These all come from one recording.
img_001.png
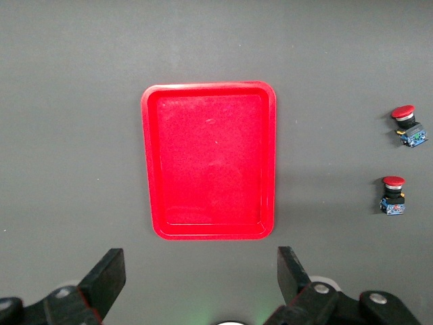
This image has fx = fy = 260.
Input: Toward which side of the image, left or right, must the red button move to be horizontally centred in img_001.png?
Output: Left.
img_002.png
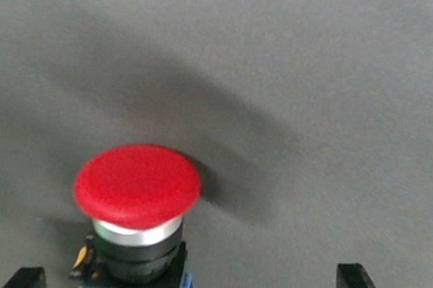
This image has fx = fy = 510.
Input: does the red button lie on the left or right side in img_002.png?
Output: Left.
